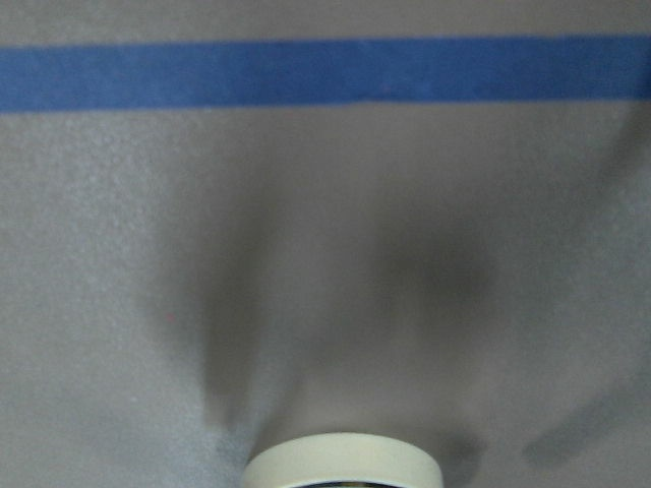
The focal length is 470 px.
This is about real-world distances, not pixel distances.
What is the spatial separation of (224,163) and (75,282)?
0.05 m

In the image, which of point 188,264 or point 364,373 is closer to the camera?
point 188,264

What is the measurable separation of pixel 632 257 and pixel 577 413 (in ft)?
0.19

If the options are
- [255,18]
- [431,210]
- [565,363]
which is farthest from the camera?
[565,363]

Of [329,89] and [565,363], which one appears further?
[565,363]

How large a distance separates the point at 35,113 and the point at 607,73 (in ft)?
0.31

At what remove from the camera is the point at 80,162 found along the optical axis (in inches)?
3.33

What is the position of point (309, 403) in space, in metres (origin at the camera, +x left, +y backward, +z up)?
(0.004, -0.129, -0.043)

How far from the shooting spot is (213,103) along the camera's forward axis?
0.08 m

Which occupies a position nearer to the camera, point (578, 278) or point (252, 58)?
point (252, 58)

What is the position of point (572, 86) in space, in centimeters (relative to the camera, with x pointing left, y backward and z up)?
(-4.1, -7.8, 2.7)

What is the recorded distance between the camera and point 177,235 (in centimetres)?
9.4

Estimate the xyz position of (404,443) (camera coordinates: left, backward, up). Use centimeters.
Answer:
(-2.4, -14.1, -5.9)

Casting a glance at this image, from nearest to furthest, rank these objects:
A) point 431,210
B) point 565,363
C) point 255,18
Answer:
point 255,18
point 431,210
point 565,363

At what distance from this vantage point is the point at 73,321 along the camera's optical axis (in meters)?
0.11

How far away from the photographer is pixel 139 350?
11.5 cm

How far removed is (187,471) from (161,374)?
0.05 meters

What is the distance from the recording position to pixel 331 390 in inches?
4.98

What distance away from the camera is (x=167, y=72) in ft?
0.25

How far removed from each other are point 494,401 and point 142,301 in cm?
9.6

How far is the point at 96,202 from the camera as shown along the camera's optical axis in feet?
0.29

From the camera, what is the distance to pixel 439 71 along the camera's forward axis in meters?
0.08

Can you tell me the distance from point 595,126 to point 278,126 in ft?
0.18
